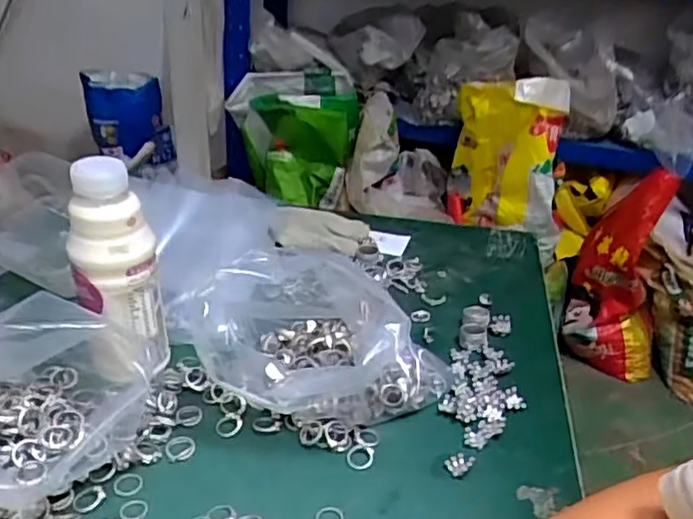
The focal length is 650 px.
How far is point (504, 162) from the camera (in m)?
1.574
